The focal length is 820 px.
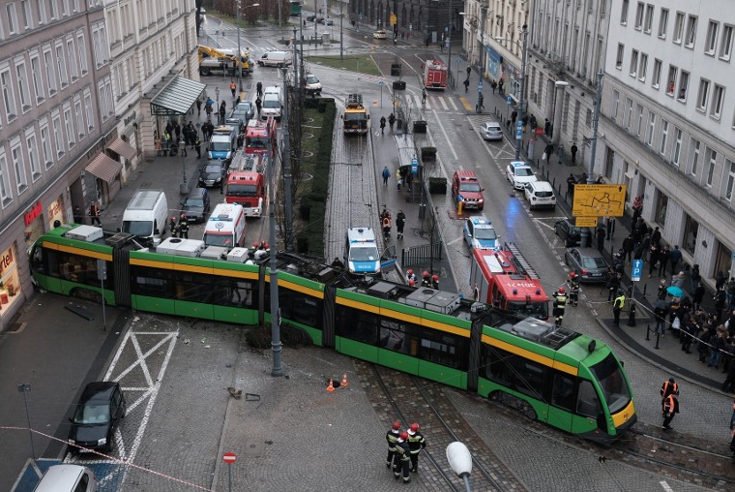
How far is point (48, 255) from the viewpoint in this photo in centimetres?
3375

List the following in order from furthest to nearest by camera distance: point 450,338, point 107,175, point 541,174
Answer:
point 541,174, point 107,175, point 450,338

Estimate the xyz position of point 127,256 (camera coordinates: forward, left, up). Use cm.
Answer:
(3193, 941, -40)

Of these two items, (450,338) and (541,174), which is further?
(541,174)

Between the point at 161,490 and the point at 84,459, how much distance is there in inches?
113

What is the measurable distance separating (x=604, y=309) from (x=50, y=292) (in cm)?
2333

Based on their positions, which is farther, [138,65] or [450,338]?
[138,65]

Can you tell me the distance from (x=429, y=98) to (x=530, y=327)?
184 ft

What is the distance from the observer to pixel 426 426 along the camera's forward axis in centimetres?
2494

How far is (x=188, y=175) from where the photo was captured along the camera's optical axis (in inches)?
2069

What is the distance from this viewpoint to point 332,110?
69964mm

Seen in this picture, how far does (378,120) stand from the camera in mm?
70079

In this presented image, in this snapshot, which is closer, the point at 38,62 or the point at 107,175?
the point at 38,62

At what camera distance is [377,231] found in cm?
4336

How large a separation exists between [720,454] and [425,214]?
2452 cm

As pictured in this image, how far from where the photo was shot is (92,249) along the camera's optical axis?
107 ft

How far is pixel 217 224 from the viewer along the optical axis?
37.9 m

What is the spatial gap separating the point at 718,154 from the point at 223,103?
130 feet

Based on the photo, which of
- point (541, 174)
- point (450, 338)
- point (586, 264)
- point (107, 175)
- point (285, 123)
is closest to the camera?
point (450, 338)

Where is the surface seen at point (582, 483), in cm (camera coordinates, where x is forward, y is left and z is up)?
(2233, -586, -646)

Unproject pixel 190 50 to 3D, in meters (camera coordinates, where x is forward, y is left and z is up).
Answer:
(72.19, 15.68, 17.21)

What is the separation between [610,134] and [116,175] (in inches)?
1160

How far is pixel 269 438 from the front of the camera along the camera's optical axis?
79.7ft
